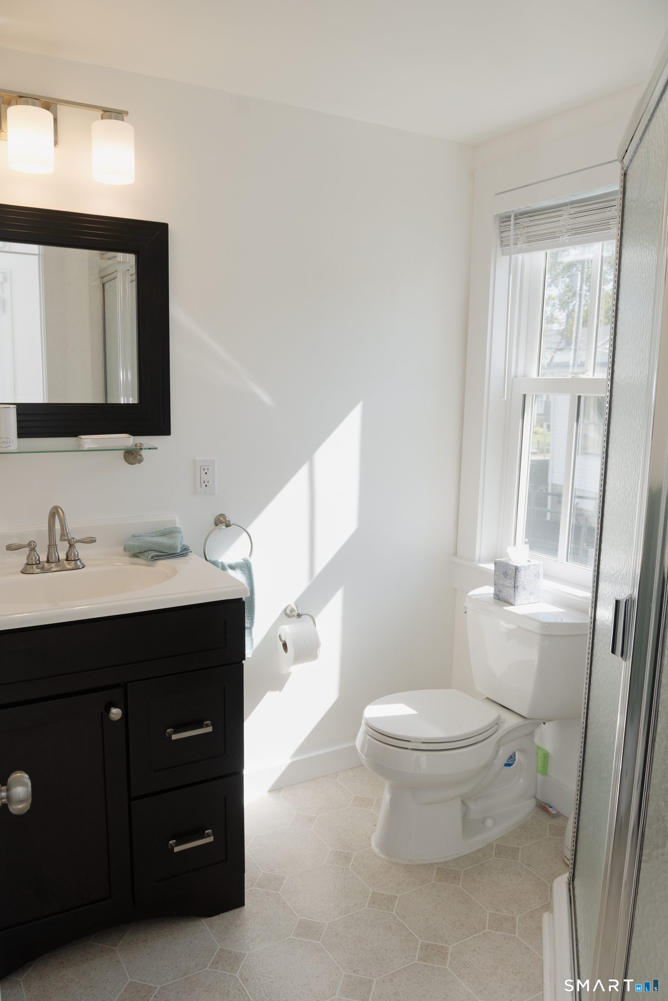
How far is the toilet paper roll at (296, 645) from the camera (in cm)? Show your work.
Edges: (309, 617), (282, 672)
Physical span ≈ 20.5 cm
Span in the image = √((309 − 282)² + (672 − 617)²) = 61 px
Focal length ≈ 750 px
Distance = focal length × physical span / span in the image = 750 × 20.5 / 61 = 252.0 cm
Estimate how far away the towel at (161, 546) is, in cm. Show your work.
Edges: (123, 550), (182, 537)
Physical span ≈ 18.2 cm
Span in the image = √((182 − 123)² + (550 − 537)²) = 60 px
Distance = focal length × physical span / span in the image = 750 × 18.2 / 60 = 227.5 cm
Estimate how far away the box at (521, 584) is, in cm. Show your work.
Edges: (494, 581), (542, 581)
Physical span ≈ 16.0 cm
Span in the image = 542 − 494 = 48 px
Distance = focal length × physical span / span in the image = 750 × 16.0 / 48 = 250.0 cm
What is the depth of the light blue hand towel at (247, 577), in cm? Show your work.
Edges: (212, 559), (249, 656)
Physical span ≈ 33.9 cm
Span in the image = √((249 − 212)² + (656 − 559)²) = 104 px
Distance = focal length × physical span / span in the image = 750 × 33.9 / 104 = 244.5 cm
